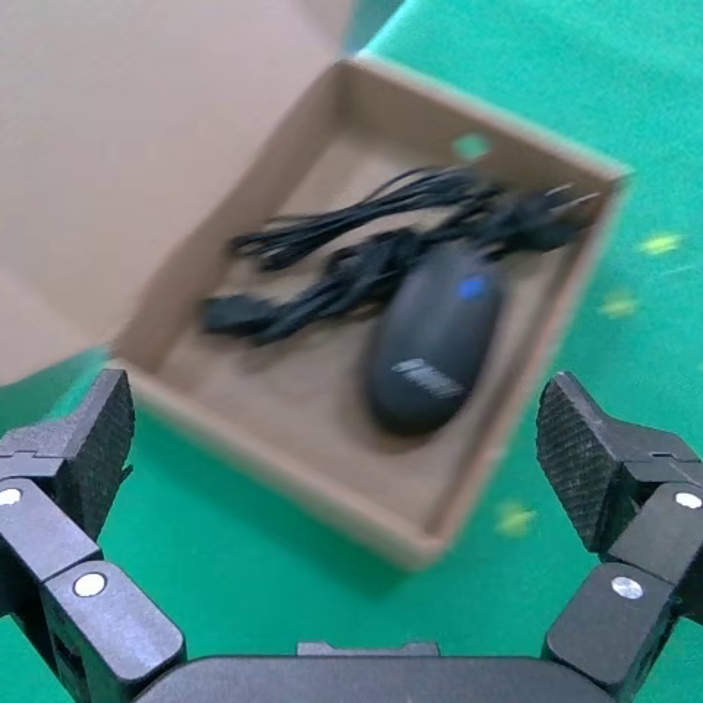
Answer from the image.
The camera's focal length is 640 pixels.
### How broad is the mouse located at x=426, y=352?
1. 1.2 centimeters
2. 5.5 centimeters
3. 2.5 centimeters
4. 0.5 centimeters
2.

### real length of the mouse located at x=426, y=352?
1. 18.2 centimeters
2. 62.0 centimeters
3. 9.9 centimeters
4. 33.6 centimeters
3.

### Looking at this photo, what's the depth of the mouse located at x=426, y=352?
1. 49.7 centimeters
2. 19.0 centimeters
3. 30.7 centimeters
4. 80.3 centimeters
3.

